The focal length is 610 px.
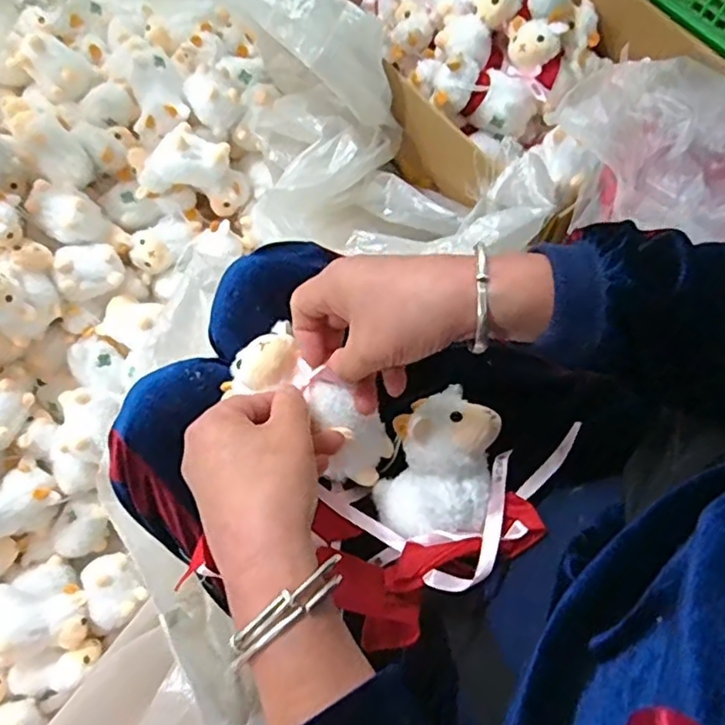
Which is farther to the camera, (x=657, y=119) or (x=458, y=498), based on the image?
(x=657, y=119)

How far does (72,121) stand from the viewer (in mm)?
816

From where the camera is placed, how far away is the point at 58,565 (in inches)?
31.55

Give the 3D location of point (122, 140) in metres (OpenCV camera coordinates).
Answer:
(-0.309, -0.286, 0.797)

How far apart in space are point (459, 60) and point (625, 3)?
23.3cm

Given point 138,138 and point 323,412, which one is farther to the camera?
point 138,138

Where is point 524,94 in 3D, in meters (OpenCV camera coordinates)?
(0.191, -0.315, 0.719)

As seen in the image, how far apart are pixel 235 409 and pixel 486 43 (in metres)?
0.60

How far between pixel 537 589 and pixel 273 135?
2.031 feet

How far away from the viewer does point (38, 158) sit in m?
0.74

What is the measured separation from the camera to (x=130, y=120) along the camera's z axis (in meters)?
0.82

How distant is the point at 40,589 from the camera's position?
773 mm

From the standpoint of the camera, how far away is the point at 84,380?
2.600 ft

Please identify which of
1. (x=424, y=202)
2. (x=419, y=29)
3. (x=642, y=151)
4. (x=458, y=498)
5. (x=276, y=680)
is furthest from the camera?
(x=419, y=29)

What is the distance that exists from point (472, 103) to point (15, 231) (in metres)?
0.56

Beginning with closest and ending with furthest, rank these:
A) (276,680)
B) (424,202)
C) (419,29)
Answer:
1. (276,680)
2. (424,202)
3. (419,29)

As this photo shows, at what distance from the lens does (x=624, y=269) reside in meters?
0.31

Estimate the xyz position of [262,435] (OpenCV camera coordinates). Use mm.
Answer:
(-52, 38, 322)

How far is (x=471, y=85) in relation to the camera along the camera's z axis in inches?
27.95

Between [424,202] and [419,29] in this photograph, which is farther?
[419,29]

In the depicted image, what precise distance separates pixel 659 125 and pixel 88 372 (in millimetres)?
705

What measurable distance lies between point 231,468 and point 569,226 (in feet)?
1.60

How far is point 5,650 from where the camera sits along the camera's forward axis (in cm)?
68.8
